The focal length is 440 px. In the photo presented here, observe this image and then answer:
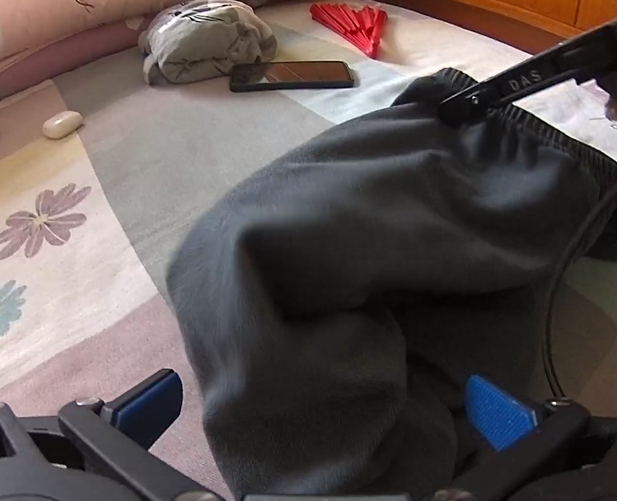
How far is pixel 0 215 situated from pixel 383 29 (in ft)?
2.218

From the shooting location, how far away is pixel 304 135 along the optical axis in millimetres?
439

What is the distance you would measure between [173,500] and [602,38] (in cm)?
25.5

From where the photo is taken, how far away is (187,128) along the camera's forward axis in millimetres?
461

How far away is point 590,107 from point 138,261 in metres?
0.590

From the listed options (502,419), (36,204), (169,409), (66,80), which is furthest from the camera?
(66,80)

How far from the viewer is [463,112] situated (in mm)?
253

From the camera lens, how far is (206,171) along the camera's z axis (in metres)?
0.399

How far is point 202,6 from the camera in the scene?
593 mm

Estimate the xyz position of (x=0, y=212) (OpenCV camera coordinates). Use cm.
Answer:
(-32.7, -4.4, 37.8)

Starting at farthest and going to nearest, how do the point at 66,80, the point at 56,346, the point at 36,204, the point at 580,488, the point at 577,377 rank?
the point at 66,80
the point at 36,204
the point at 56,346
the point at 577,377
the point at 580,488

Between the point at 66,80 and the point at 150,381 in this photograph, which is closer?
the point at 150,381

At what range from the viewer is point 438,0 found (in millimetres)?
777

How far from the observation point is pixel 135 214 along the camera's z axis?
359mm

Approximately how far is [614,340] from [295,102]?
41.9 cm

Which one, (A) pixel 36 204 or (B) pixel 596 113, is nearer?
(A) pixel 36 204

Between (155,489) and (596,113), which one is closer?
(155,489)

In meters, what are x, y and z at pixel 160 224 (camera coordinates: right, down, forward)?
(-0.122, -0.023, 0.347)

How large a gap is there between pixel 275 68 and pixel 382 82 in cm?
14.7

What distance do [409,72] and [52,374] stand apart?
1.819 ft

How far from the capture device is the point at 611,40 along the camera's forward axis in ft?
0.547

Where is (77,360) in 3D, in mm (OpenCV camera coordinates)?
(-153, 70, 253)

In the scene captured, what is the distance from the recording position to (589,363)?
0.238 metres
